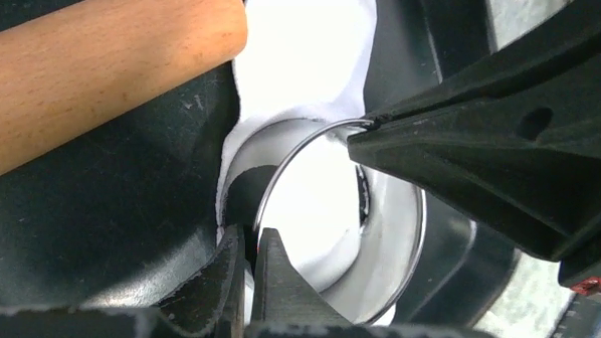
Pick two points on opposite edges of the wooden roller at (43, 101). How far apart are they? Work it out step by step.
True size ~ 2.9 cm
Edge pixels: (15, 27), (60, 144)
Size in the image = sqrt((60 - 15)**2 + (144 - 27)**2) = 125 px
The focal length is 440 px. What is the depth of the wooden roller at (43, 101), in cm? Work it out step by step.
Depth = focal length * true size / size in the image = 440 * 2.9 / 125 = 10.2 cm
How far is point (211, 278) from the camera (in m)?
0.096
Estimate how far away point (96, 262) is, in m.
0.144
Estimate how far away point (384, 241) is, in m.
0.184
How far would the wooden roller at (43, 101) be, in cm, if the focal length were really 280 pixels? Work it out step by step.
Depth = focal length * true size / size in the image = 280 * 2.9 / 125 = 6.5 cm
